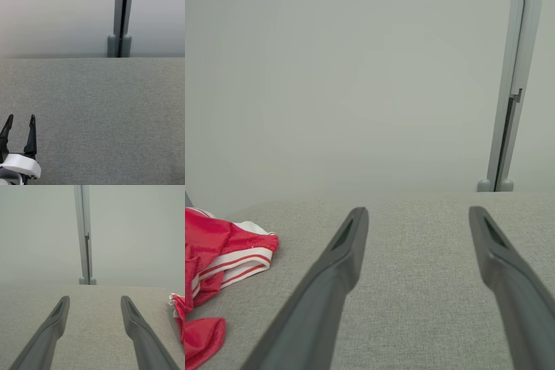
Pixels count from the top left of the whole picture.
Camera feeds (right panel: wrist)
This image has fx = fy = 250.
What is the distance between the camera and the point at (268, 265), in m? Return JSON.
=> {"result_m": 0.312}
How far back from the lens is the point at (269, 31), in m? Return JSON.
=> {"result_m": 0.653}
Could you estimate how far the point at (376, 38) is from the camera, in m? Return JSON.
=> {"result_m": 0.619}
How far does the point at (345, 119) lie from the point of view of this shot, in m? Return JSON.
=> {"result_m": 0.722}
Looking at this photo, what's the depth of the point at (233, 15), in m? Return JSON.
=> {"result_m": 0.648}
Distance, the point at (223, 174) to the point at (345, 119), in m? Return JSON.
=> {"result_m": 0.421}
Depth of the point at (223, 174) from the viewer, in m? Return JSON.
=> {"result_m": 0.860}
